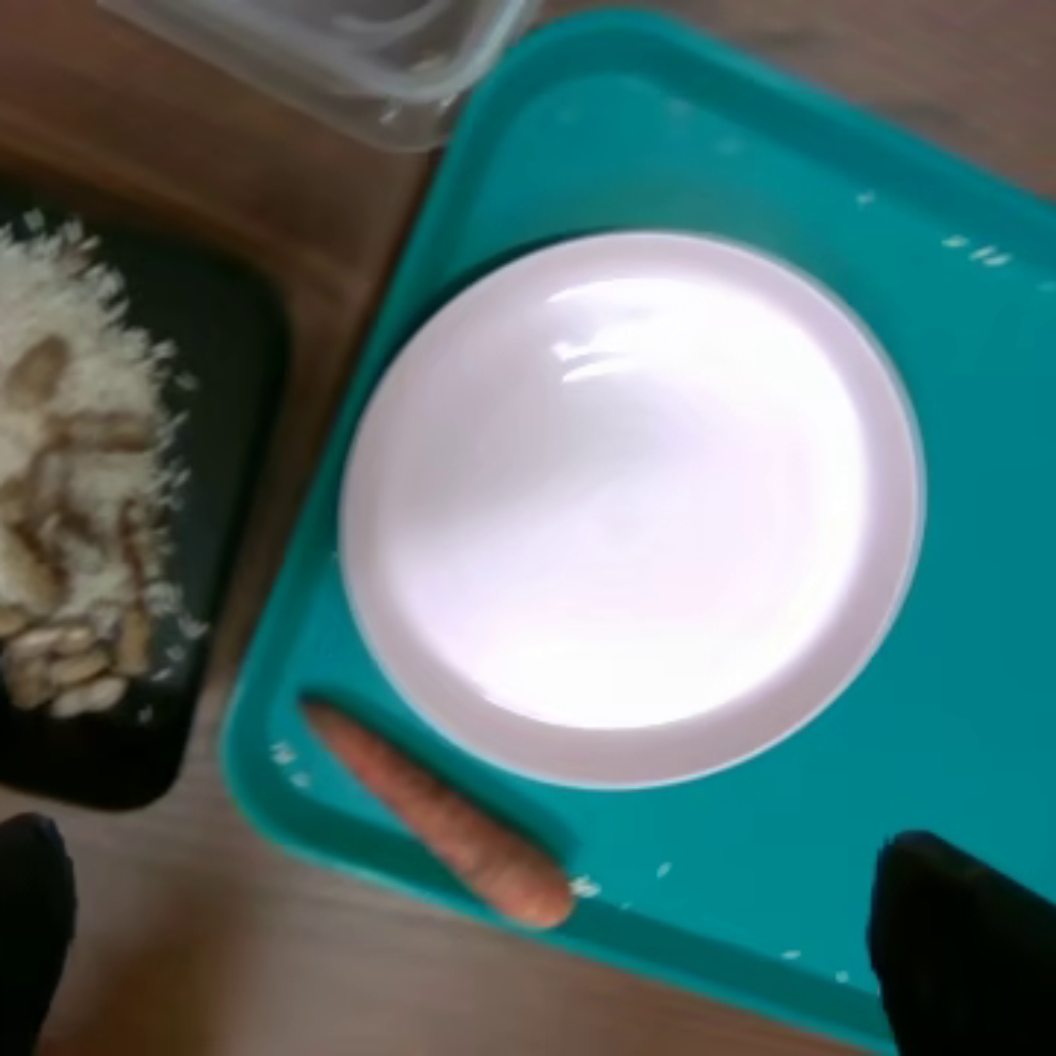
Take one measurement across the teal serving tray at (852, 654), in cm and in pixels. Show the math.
Real span ≈ 30.9 cm
Edges: (724, 996), (1026, 195)
Span in the image = sqrt((1026 - 724)^2 + (996 - 195)^2) = 856 px
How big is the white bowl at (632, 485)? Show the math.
Real span ≈ 18.9 cm
Edges: (341, 508), (922, 508)
Span in the image = 922 - 341 = 581 px
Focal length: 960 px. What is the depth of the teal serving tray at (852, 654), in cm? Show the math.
Distance from the camera = focal length * real span / span in the image = 960 * 30.9 / 856 = 34.7 cm
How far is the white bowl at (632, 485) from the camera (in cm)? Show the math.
Distance from the camera = focal length * real span / span in the image = 960 * 18.9 / 581 = 31.2 cm
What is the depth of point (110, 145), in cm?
29.0
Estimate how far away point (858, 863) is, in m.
0.372
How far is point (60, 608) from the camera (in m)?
0.324
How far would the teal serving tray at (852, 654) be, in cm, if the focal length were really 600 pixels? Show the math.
Distance from the camera = focal length * real span / span in the image = 600 * 30.9 / 856 = 21.7 cm
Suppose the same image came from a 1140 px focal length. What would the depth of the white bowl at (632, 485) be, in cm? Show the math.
Distance from the camera = focal length * real span / span in the image = 1140 * 18.9 / 581 = 37.1 cm
